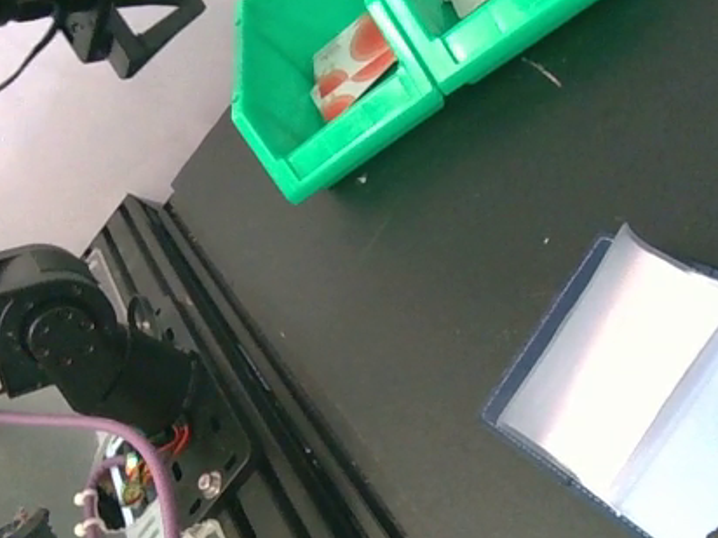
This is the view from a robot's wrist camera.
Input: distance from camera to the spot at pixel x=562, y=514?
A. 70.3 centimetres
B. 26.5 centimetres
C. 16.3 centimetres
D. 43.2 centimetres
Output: B
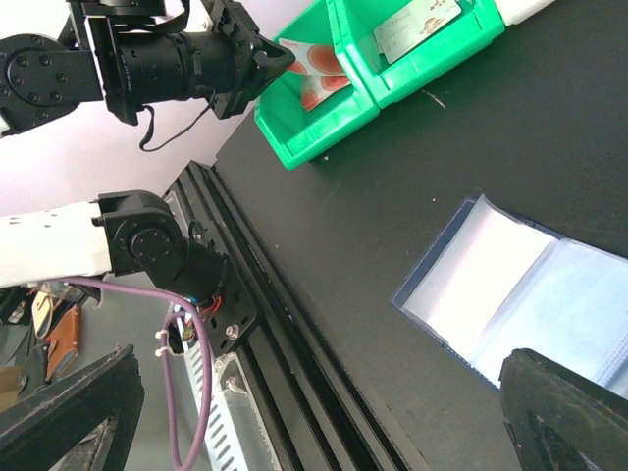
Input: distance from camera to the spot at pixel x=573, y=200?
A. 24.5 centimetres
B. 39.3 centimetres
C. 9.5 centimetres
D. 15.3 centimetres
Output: A
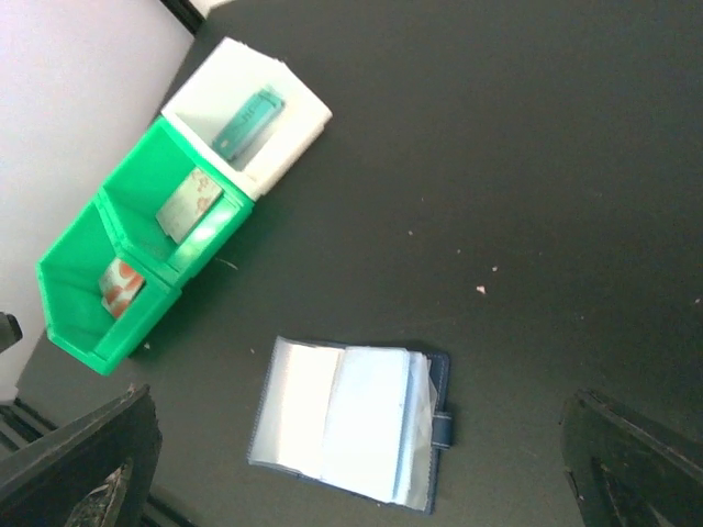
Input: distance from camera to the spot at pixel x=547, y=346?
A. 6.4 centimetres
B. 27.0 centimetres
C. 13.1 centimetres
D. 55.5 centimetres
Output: B
